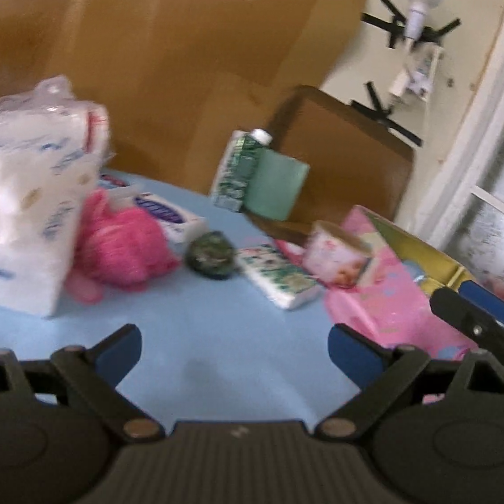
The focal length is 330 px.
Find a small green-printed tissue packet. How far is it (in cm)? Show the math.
Position in the image: (278, 279)
Edge pixels: (241, 248), (306, 302)
Apparent size = √((306 − 241)² + (302 − 248)²) = 85 px
Real size ≈ 8.2 cm
Distance from the camera = focal length × real size / apparent size = 330 × 8.2 / 85 = 31.8 cm
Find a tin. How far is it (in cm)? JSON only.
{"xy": [436, 266], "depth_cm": 58.6}
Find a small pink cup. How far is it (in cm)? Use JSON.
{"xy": [338, 257], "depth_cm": 38.3}
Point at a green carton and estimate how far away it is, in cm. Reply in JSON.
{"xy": [238, 172], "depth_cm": 48.3}
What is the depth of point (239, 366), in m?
0.213
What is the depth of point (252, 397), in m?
0.191
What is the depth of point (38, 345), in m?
0.153
